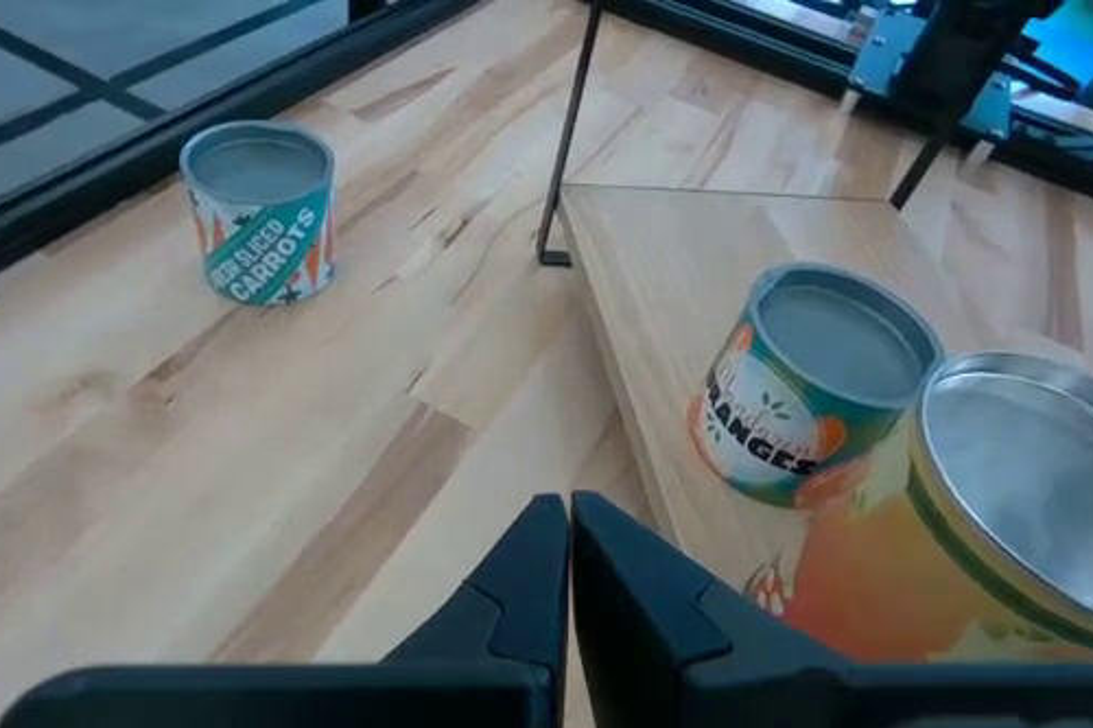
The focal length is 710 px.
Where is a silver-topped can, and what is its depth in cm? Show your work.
Pixel: (254, 162)
Edges: (256, 121), (256, 304)
Size in the image = 304 − 121 = 183 px
Actual size ≈ 8.4 cm
Depth = focal length × actual size ÷ size in the image = 710 × 8.4 ÷ 183 = 32.6 cm
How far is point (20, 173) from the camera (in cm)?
167.3
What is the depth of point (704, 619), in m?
0.07
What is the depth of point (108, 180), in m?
0.35
